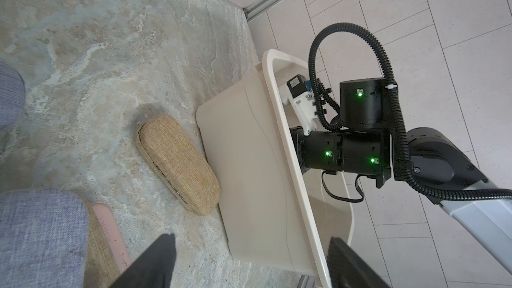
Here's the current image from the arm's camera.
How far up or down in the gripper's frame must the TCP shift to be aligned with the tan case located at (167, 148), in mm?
77 millimetres down

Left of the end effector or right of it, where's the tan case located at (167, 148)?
left

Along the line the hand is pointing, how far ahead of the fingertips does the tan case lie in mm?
177 millimetres

